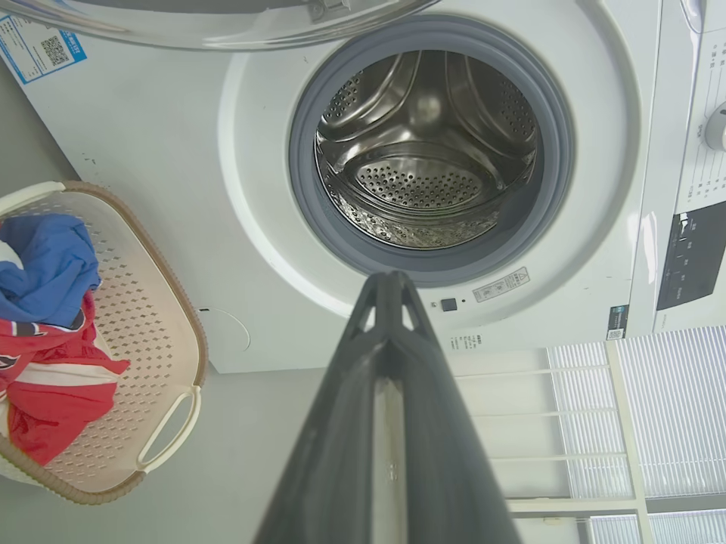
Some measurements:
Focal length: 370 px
What's the depth of point [203, 373] in this frame? Answer in a sentence.
From the viewpoint of this photo, point [203, 373] is 0.525 m away.
By what amount is point [491, 401] deeper than point [538, 199]? Answer in a sentence.
Taking point [538, 199] as the reference, point [491, 401] is farther away by 1.343 m.
How far is point [81, 372] from me, looking through this camera? Tell me briefly.
The picture puts point [81, 372] at a depth of 0.461 m.
Could you estimate how far point [111, 339] is from the camera? Tell me briefly.
Point [111, 339] sits 0.538 m from the camera.
At what distance from the camera does point [53, 88] appear? Tell me briefly.
The scene depth at point [53, 88] is 0.458 m.
